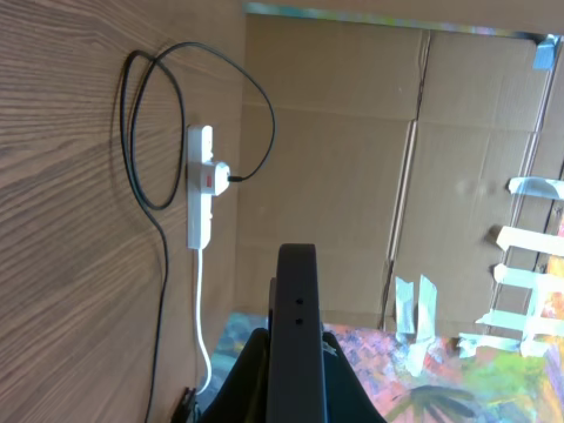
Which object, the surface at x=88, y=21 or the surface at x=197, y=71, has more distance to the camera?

the surface at x=197, y=71

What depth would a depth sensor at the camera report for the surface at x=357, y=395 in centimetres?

6.2 centimetres

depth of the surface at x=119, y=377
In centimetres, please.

45.0 centimetres

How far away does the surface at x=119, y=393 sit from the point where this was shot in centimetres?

45.4 centimetres

